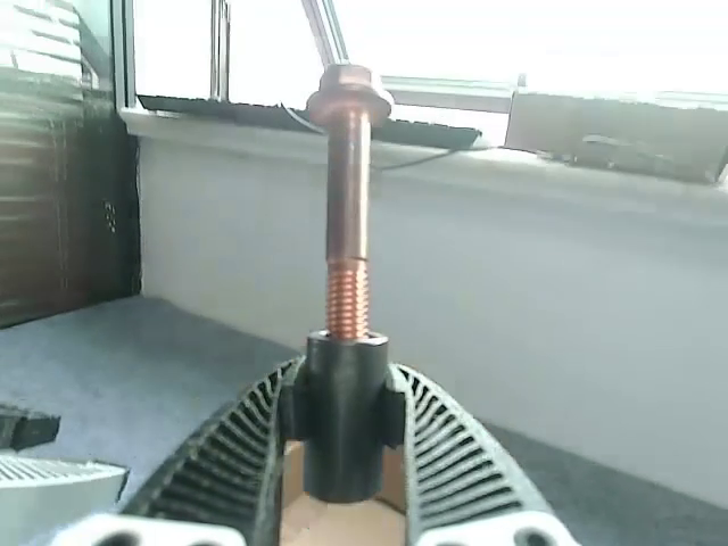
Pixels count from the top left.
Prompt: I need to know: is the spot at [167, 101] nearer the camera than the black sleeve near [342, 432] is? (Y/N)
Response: N

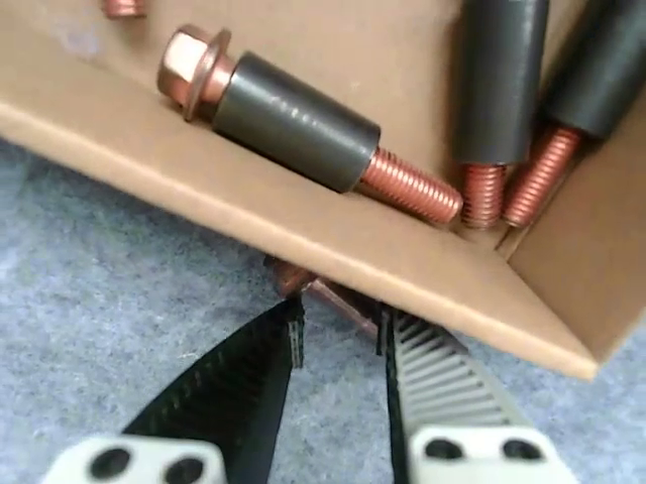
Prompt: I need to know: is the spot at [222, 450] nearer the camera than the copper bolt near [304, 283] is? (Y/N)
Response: Y

